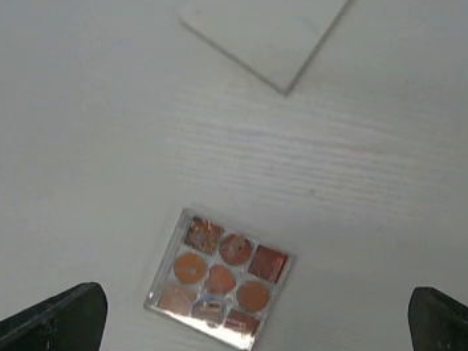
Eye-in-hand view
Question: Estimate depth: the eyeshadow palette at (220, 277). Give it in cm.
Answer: Depth: 30.7 cm.

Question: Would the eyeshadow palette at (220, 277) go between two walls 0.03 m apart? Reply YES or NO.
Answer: NO

